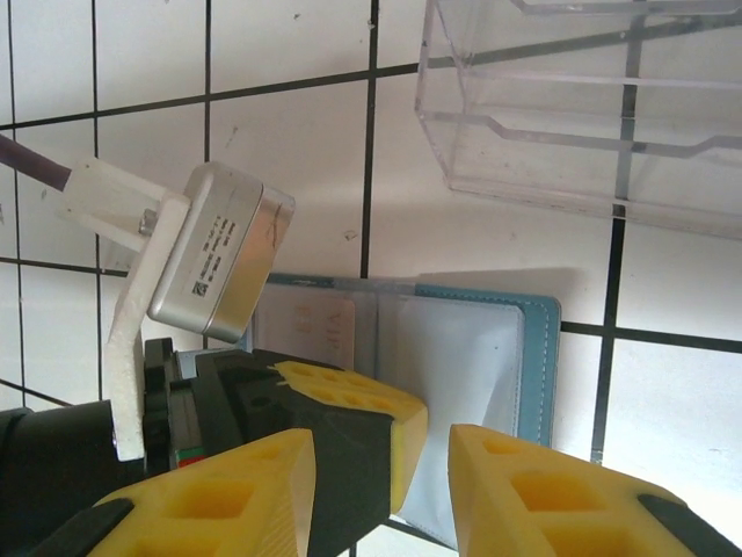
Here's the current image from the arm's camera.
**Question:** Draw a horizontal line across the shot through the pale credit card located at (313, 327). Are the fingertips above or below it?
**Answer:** Below

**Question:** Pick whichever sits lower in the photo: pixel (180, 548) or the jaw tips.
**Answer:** Pixel (180, 548)

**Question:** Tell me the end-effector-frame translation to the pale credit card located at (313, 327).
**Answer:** Left 1.2 in, down 1.8 in and forward 4.8 in

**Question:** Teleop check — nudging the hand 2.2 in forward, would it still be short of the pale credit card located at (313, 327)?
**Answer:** Yes

